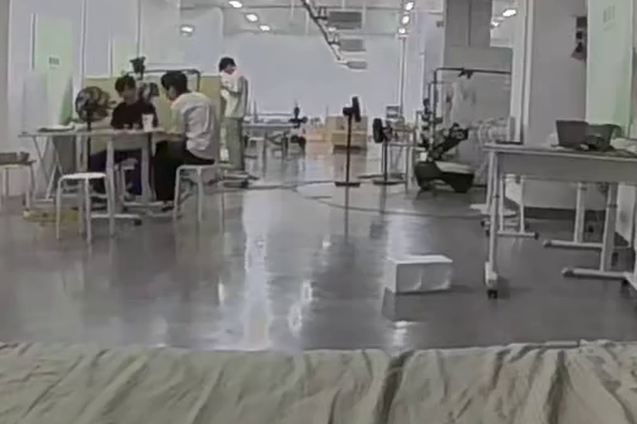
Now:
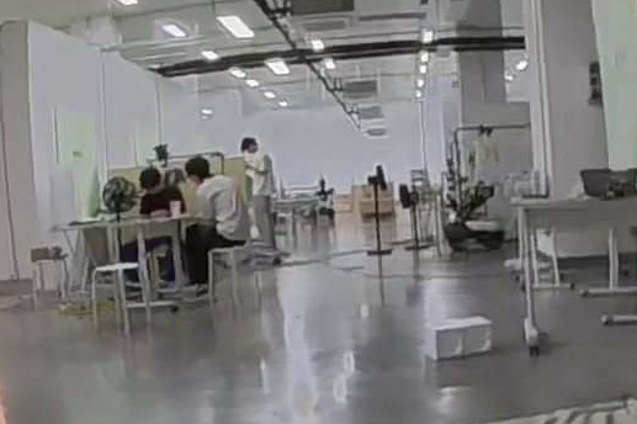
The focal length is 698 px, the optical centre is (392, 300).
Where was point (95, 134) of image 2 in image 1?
[73, 43]
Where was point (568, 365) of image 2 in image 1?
[525, 310]
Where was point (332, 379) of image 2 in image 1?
[288, 304]
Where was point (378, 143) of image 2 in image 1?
[357, 76]
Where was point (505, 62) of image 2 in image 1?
[493, 7]
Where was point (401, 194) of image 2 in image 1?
[374, 128]
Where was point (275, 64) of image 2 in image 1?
out of view
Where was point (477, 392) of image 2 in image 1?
[432, 328]
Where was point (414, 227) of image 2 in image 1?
[384, 162]
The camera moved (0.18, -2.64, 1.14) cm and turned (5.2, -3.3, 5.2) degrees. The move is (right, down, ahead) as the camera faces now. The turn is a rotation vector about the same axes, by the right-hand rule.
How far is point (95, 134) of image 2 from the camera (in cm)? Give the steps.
Same point in image 1: (73, 43)
Lens distortion: too large to triangulate
Depth ~ 739.3 cm
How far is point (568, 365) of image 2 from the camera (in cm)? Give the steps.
Same point in image 1: (525, 310)
Lens distortion: small
Without the rotation = (525, 310) rotated by (-5.2, 3.3, -5.2) degrees = (571, 360)
Parallax in y = 360 - 365 = -5 px, too small to triangulate
Depth ~ 312.0 cm
